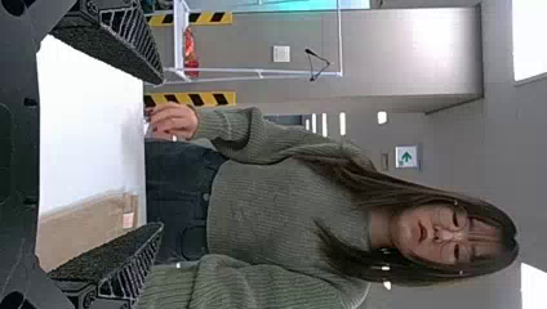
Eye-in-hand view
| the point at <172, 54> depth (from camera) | 2.1m |
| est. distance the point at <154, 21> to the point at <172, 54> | 0.3m |
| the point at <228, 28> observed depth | 2.1m |
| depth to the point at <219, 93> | 2.1m |
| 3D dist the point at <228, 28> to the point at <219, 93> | 0.5m |
